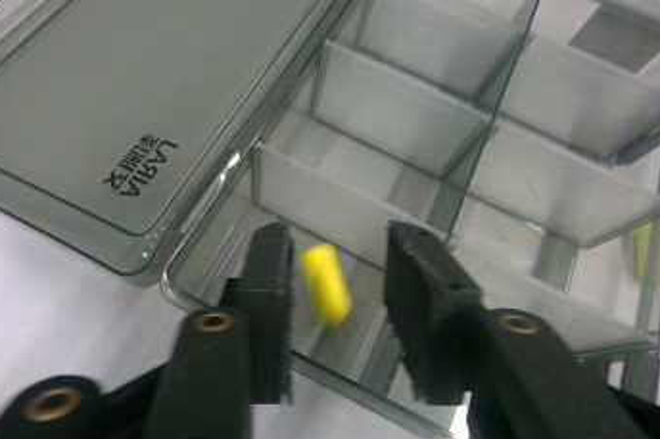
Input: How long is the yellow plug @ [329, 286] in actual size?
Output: 2.8 centimetres
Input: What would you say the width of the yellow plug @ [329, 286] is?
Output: 1.3 centimetres
